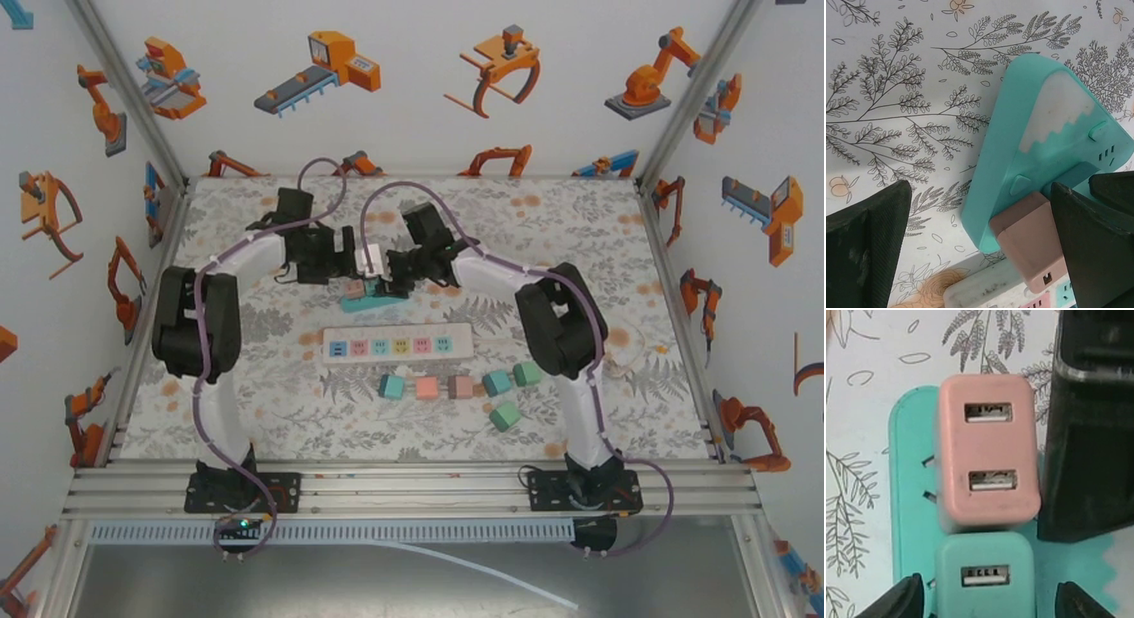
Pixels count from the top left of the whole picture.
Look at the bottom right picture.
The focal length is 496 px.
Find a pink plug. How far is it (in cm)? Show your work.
Position in the image: (986, 455)
Opposite edges: (981, 374), (990, 526)
Size in the image = √((990 - 981)² + (526 - 374)²) = 152 px
Real size ≈ 4.0 cm
Distance from the camera = focal length · real size / size in the image = 496 · 4.0 / 152 = 13.1 cm
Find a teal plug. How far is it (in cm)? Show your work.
Position in the image: (986, 611)
Opposite edges: (936, 613), (1035, 608)
Size in the image = √((1035 - 936)² + (613 - 608)²) = 99 px
Real size ≈ 2.6 cm
Distance from the camera = focal length · real size / size in the image = 496 · 2.6 / 99 = 13.0 cm
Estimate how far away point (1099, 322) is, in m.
0.085
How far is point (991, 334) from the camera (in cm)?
21.9
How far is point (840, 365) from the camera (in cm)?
19.6
